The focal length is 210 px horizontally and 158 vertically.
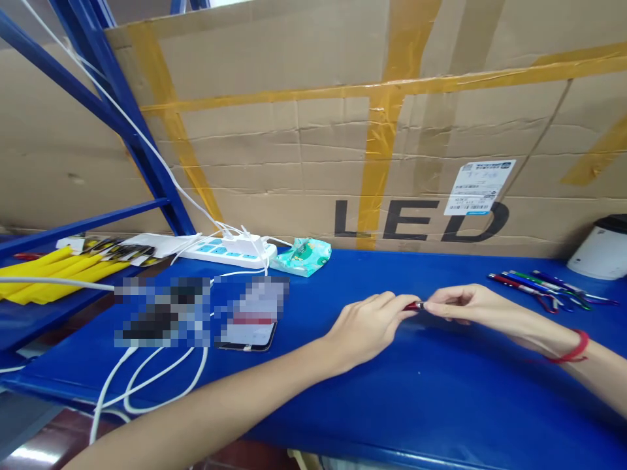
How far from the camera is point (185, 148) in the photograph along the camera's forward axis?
0.401 m

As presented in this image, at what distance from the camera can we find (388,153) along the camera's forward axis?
0.369 metres

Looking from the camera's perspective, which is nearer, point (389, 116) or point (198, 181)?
point (389, 116)

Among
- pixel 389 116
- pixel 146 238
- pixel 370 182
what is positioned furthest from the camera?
pixel 146 238

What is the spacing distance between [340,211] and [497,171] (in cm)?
27.9

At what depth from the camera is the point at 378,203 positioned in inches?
17.27

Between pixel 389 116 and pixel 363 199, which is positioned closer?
pixel 389 116

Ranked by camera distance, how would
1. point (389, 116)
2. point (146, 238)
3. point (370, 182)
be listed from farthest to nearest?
point (146, 238) > point (370, 182) > point (389, 116)

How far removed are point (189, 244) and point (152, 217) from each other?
214 millimetres

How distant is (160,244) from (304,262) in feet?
1.218

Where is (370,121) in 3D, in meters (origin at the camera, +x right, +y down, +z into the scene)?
(0.092, -0.244, 0.342)

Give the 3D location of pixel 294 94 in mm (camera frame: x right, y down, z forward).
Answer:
(-32, -303, 335)

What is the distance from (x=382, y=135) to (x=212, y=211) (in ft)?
1.350

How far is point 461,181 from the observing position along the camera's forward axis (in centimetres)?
38.7

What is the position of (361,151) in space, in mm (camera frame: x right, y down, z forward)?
(85, -197, 374)

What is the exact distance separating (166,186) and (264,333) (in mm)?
443

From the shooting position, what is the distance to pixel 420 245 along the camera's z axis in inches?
19.18

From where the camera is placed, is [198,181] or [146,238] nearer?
[198,181]

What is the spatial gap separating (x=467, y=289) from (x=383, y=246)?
0.821ft

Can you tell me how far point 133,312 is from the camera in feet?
0.921

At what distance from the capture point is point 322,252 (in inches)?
18.35

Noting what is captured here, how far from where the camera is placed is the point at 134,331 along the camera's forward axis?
11.10 inches

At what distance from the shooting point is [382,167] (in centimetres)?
38.9
